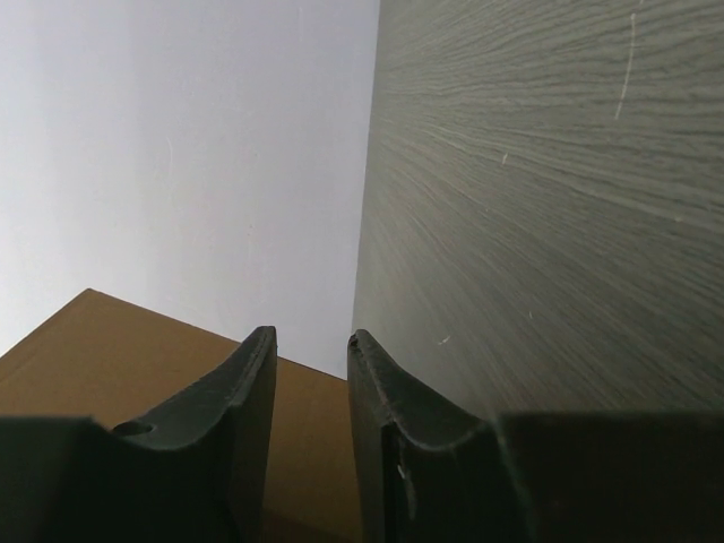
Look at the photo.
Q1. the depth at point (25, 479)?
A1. roughly 2.9 cm

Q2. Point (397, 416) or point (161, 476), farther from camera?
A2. point (397, 416)

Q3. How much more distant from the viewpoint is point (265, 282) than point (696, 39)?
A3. roughly 69.0 cm

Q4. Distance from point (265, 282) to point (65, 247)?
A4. roughly 32.8 cm

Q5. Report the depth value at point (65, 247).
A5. roughly 74.8 cm

